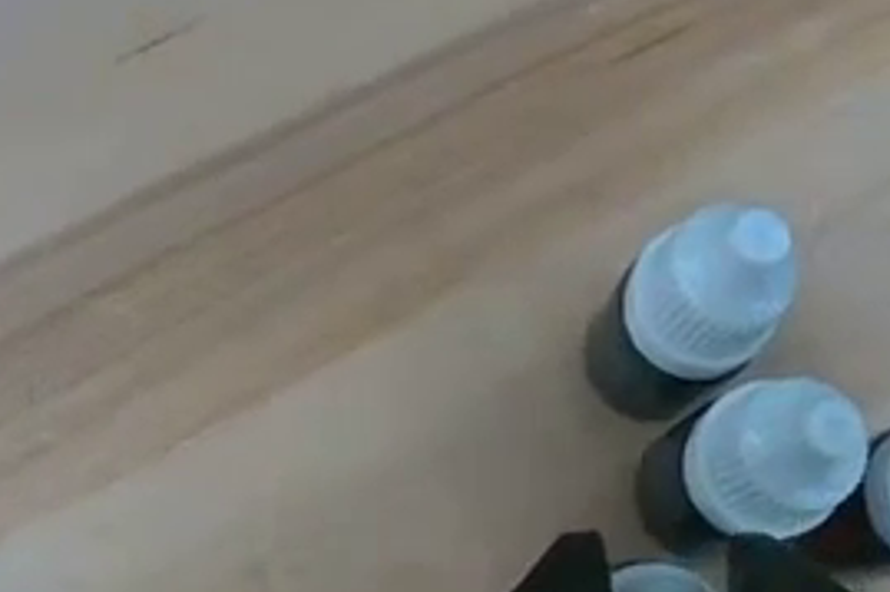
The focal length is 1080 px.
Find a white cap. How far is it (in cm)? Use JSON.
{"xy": [709, 286], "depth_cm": 11.3}
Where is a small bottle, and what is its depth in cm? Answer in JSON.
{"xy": [756, 464], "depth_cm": 11.4}
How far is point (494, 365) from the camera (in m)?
0.149
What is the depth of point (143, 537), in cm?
13.6
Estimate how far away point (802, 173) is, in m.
0.164
